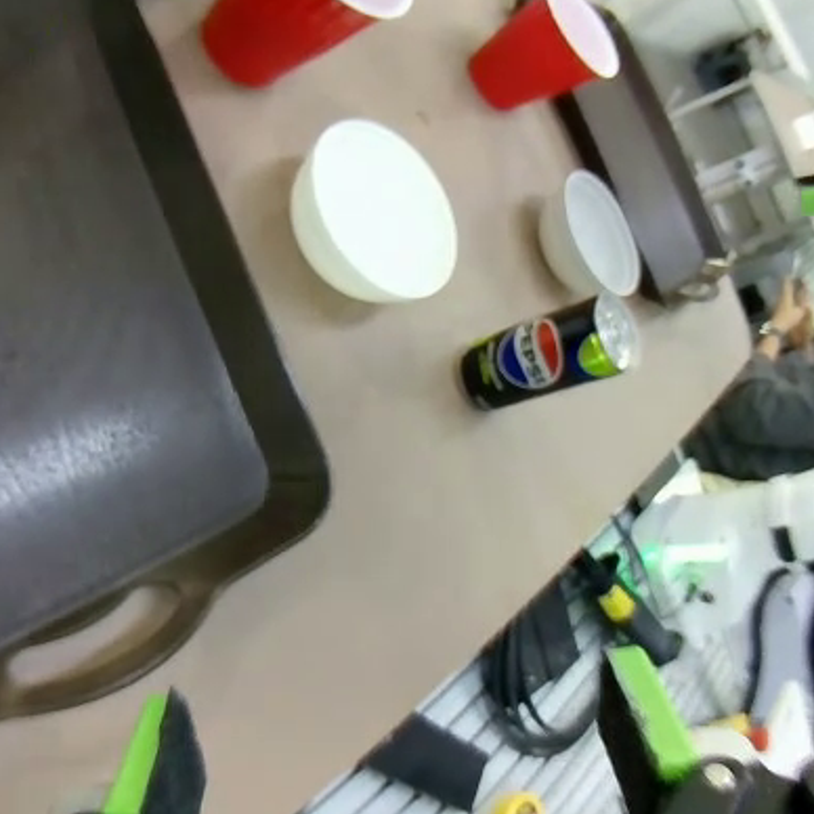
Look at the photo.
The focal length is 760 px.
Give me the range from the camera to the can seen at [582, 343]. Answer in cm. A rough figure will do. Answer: 43
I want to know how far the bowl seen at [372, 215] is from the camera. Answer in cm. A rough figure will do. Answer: 43
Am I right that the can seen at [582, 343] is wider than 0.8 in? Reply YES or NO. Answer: YES
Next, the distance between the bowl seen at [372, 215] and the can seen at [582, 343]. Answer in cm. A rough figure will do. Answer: 14
